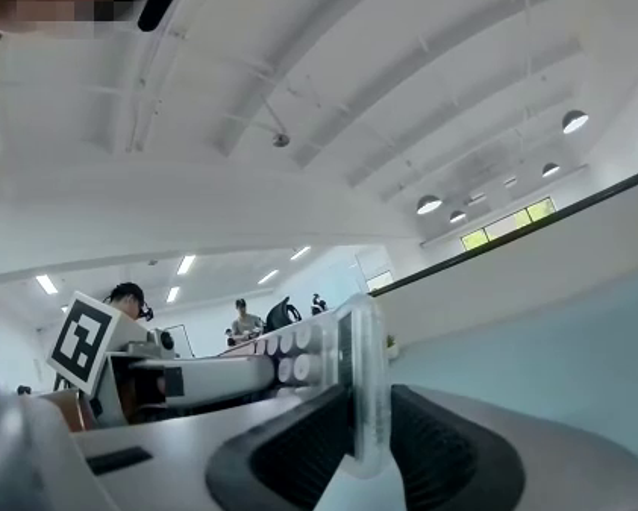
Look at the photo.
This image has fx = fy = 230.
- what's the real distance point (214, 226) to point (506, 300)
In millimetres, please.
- 2964 millimetres
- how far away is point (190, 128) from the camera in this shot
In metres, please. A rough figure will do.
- 2.54 metres
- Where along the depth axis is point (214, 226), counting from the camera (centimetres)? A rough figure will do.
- 280 centimetres
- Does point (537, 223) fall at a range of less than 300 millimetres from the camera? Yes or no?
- No
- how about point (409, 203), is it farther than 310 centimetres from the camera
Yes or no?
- Yes
